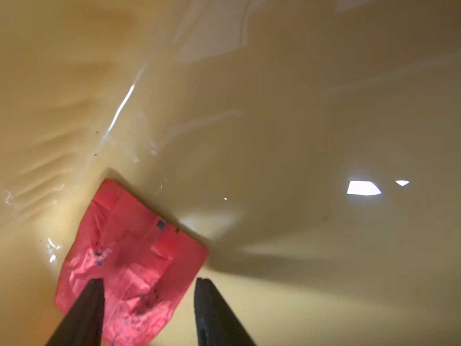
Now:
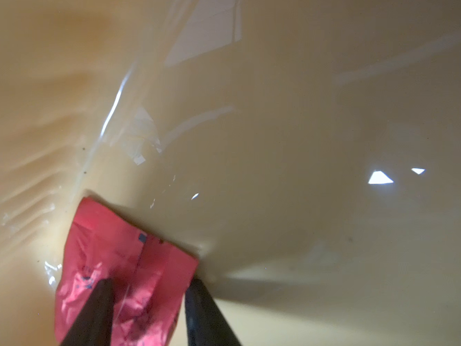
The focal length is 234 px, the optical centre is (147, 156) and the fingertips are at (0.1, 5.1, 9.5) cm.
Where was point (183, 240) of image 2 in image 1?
[194, 228]
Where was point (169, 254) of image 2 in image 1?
[182, 242]
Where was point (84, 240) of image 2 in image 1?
[100, 218]
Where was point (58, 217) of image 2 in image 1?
[65, 197]
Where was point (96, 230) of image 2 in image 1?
[114, 210]
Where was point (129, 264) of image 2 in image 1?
[142, 247]
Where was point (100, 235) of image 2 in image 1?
[117, 216]
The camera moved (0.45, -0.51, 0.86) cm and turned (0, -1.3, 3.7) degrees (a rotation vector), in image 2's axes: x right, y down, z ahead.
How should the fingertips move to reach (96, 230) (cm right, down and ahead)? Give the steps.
In image 1: (114, 210)
Lens distortion: small, but non-square pixels can throw off triangulation
Depth by eye ≈ 9.1 cm
Right of the camera ≈ -2.0 cm
Down from the camera ≈ 2.7 cm
From the fingertips = (right, down, depth) − fingertips = (-2.0, 2.7, 9.1) − (0.1, 5.1, 9.5) = (-2.1, -2.4, -0.4) cm
Is that point where the fingertips would close? no
